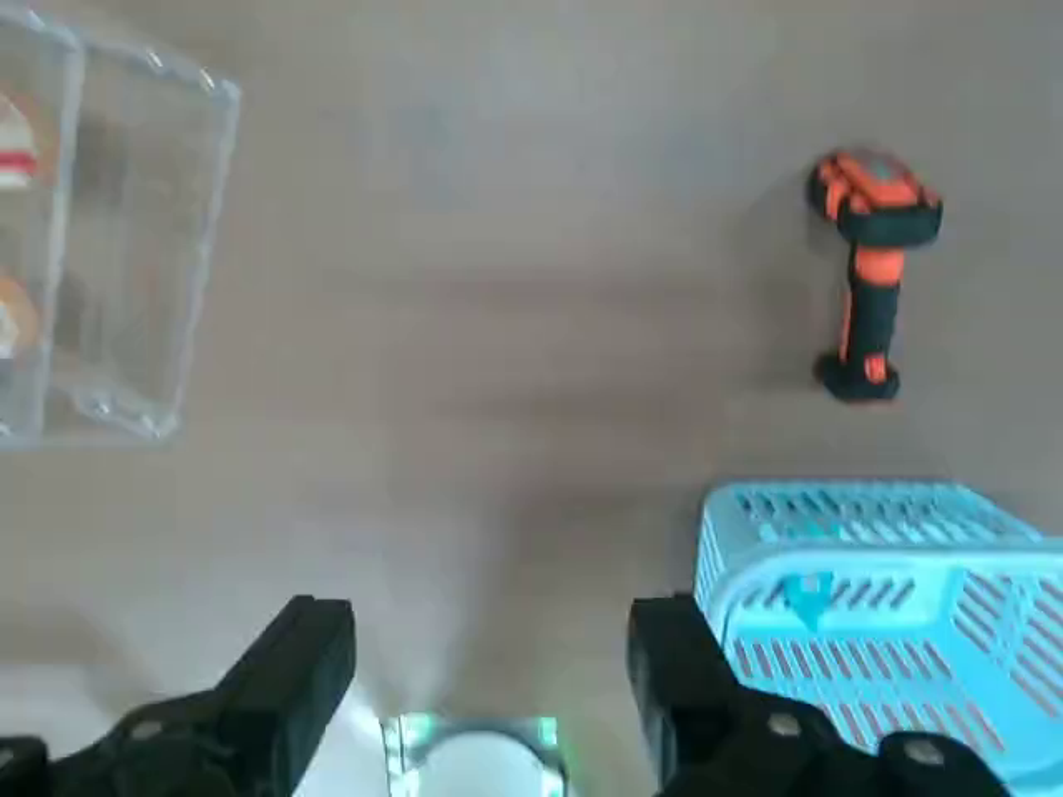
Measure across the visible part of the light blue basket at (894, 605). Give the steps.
Actual size ~ 22.5 cm
Edge pixels: (877, 740), (882, 482)
Size in pixels = sqrt((882 - 877)**2 + (740 - 482)**2) = 258 px
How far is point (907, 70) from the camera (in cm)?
49.2
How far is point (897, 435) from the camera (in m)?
0.597
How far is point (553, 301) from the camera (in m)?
0.560
